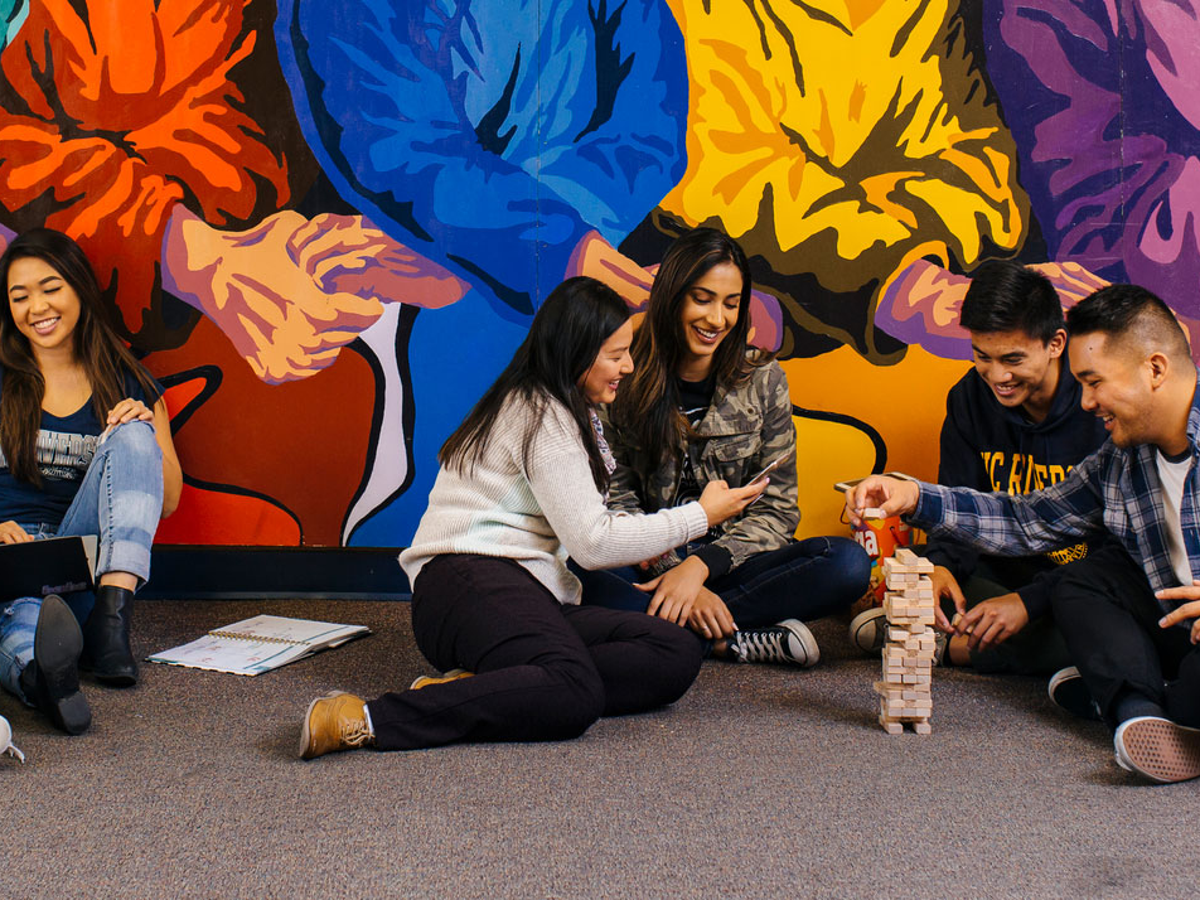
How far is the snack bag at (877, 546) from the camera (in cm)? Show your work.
Endpoints: (854, 479), (880, 606)
Actual size ≈ 33.2 cm
Size in the image = √((880 - 854)² + (606 - 479)²) = 130 px
Focal length ≈ 1240 px
Distance from the camera = focal length · actual size / size in the image = 1240 · 33.2 / 130 = 316.7 cm
